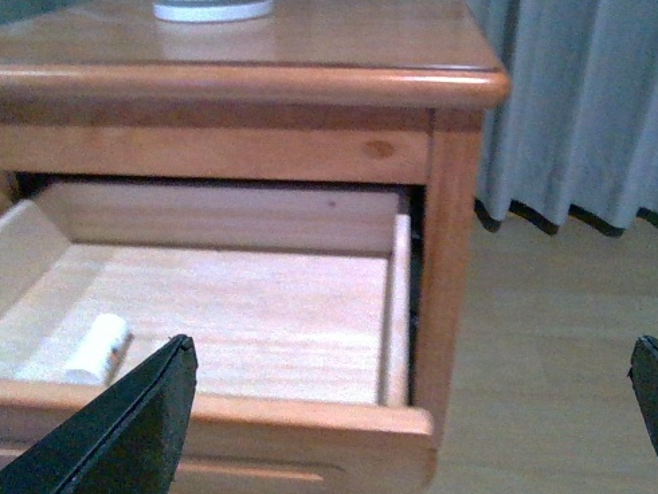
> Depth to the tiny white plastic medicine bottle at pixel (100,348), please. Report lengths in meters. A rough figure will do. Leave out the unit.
0.37
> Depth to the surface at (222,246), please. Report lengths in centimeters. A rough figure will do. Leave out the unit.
51
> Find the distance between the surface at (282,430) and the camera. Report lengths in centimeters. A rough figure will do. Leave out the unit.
26
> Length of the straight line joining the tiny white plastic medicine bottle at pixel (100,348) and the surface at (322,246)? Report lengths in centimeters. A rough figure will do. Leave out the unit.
20
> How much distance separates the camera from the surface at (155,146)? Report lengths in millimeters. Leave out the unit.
458
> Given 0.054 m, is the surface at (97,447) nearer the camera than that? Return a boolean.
False
